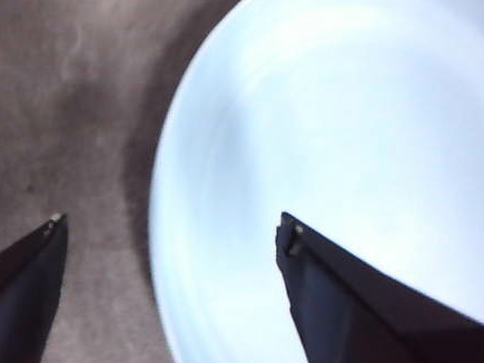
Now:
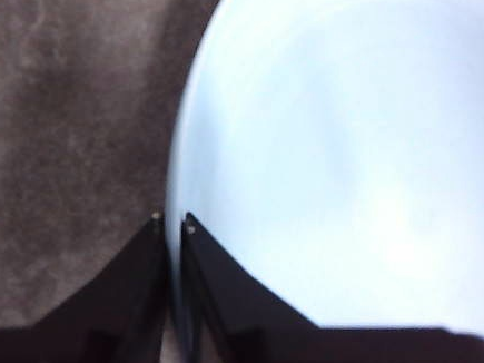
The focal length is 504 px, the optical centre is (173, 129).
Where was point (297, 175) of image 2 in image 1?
[282, 176]
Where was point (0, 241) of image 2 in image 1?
[39, 217]
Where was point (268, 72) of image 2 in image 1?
[259, 92]
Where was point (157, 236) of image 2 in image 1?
on the gripper
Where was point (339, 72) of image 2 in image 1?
[317, 95]
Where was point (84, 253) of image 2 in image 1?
[106, 231]
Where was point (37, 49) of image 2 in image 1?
[75, 66]
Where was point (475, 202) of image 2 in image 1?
[431, 206]
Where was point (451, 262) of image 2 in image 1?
[410, 256]
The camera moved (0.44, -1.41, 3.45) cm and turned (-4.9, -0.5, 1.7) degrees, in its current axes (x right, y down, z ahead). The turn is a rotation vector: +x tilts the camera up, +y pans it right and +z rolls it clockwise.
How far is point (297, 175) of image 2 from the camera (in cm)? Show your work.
In image 1: (282, 176)
Lens distortion: small
With the camera's turn undone = (282, 176) rotated by (4.9, 0.5, -1.7) degrees = (287, 130)
Parallax in y = 130 - 175 = -45 px
Pixels from centre = 130 - 129 = 1 px
Depth = (focal length * move down - pixels from centre * move ahead) / parallax = (504 * (-1.41) - 1 * 3.45) / (-45) = (-710.64 - 3.45) / (-45) = -714.09 / (-45) = 15.9 cm
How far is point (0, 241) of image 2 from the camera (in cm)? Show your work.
In image 1: (39, 217)
Lens distortion: small
With the camera's turn undone = (39, 217) rotated by (4.9, 0.5, -1.7) degrees = (47, 177)
Parallax in y = 177 - 241 = -64 px
Pixels from centre = 177 - 129 = 48 px
Depth = (focal length * move down - pixels from centre * move ahead) / parallax = (504 * (-1.41) - 48 * 3.45) / (-64) = (-710.64 - 165.6) / (-64) = -876.24 / (-64) = 13.7 cm
